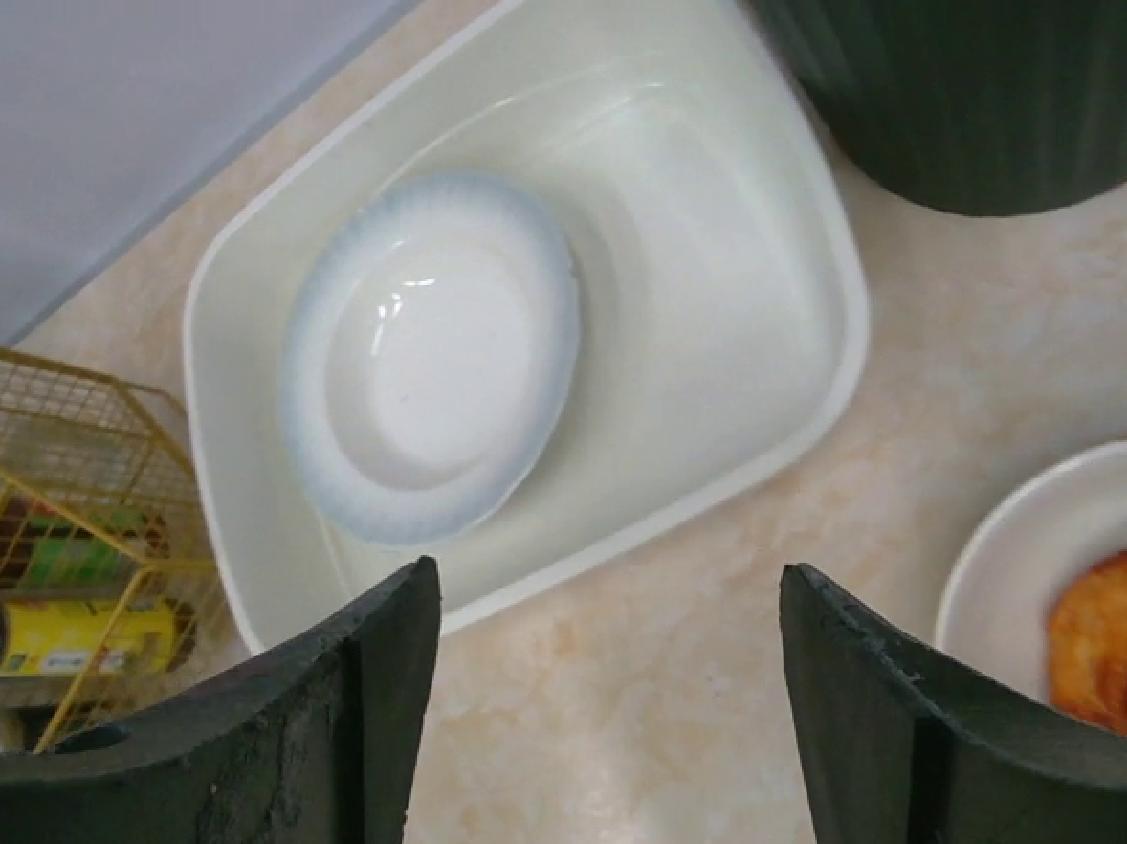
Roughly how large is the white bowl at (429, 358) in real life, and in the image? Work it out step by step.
Actual span ≈ 20.7 cm
Edges: (378, 542), (477, 172)
Apparent span = √((477 − 378)² + (542 − 172)²) = 383 px
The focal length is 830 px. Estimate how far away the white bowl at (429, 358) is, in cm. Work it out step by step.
Depth = focal length × actual span ÷ apparent span = 830 × 20.7 ÷ 383 = 44.9 cm
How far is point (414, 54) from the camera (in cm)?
54.5
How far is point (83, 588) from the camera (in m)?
0.464
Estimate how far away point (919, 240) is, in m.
0.379
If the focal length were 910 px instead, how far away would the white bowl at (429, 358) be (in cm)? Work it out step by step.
Depth = focal length × actual span ÷ apparent span = 910 × 20.7 ÷ 383 = 49.2 cm
